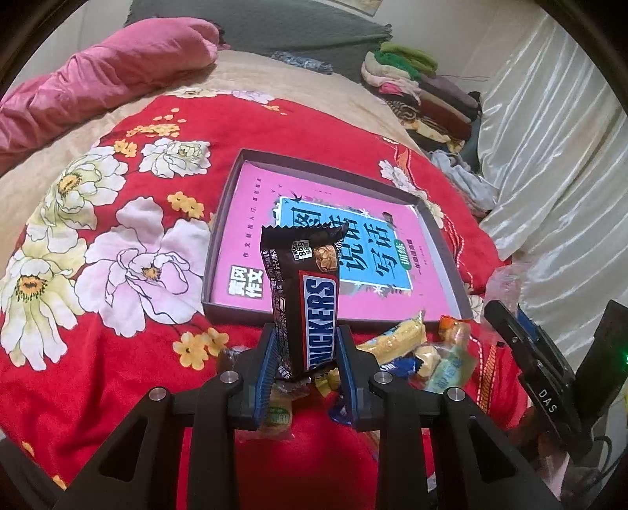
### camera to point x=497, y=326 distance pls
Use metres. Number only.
0.146

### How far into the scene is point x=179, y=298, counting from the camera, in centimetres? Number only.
17.0

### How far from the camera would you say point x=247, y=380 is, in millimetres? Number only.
74

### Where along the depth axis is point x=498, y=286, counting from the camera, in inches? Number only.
6.4

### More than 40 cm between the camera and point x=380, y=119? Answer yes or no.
Yes

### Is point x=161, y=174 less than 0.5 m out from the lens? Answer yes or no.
Yes

